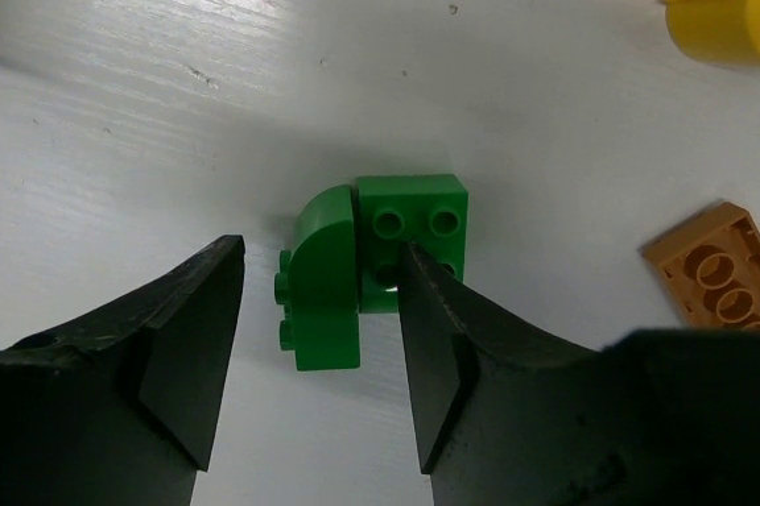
Q: width of the green lego seen at 316,282? (Unit: centimetres)
A: approx. 2.4 centimetres
Q: Need to know how long the green lego seen at 316,282 is before moving on. (Unit: centimetres)
A: approx. 5.1 centimetres
Q: How far into the scene is the orange lego seen at 705,261, counting from the camera? (Unit: centimetres)
A: approx. 16.5 centimetres
Q: distance the orange lego seen at 705,261 and the green lego seen at 316,282
(Unit: centimetres)
A: approx. 12.6 centimetres
